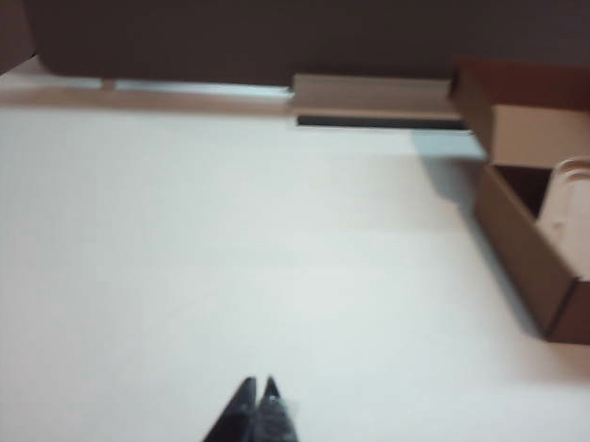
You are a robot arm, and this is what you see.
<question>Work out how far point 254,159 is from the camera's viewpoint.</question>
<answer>562 millimeters</answer>
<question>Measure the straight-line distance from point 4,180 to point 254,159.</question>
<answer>281 millimeters</answer>
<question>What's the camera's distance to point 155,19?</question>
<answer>691 millimeters</answer>
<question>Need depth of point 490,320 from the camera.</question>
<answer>340 millimeters</answer>
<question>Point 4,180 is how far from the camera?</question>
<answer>480 millimeters</answer>
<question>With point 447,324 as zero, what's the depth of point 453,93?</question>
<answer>252 millimeters</answer>
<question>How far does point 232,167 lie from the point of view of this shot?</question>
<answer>537 millimeters</answer>
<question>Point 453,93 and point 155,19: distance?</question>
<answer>472 millimeters</answer>
